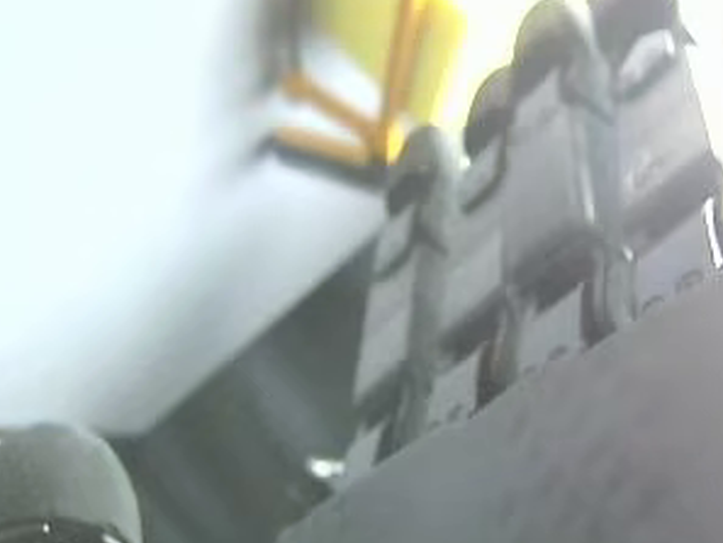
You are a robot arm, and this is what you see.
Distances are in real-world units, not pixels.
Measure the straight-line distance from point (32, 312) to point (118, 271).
53 millimetres
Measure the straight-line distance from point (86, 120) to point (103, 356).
237 millimetres
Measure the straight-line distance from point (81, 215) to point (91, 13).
130 millimetres
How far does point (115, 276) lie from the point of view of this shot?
506 millimetres
